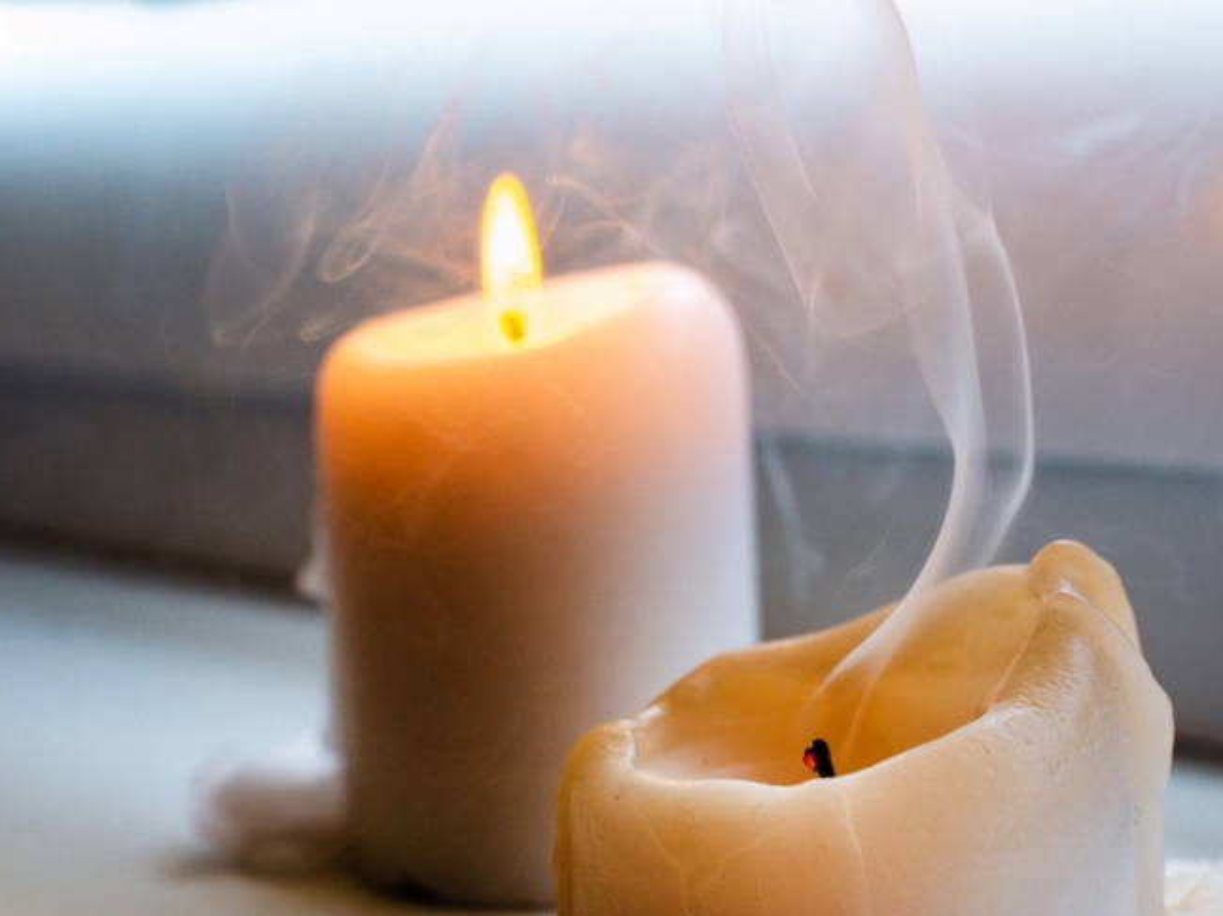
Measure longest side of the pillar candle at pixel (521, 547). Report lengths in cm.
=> 8.4
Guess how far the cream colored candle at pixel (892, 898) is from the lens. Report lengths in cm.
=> 29.3
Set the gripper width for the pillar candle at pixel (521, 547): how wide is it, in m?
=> 0.059
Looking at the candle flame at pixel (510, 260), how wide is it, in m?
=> 0.007
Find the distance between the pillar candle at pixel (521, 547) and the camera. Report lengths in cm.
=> 36.5
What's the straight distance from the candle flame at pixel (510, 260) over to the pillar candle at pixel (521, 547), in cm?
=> 3.9
